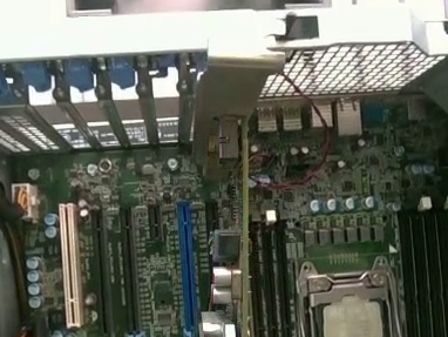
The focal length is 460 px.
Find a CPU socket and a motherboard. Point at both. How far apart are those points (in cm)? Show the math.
CPU socket: at (351, 327), depth ≈ 33.5 cm
Motherboard: at (141, 291), depth ≈ 33.4 cm
Offset across the image ≈ 15.4 cm
Depth offset = 33.5 - 33.4 = 0.1 cm
Total distance = sqrt(offset across the image^2 + depth offset^2) = sqrt(15.4^2 + 0.1^2) = 15.4 cm
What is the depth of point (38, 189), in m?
0.332
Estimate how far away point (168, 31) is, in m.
0.189
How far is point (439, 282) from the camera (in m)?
0.343
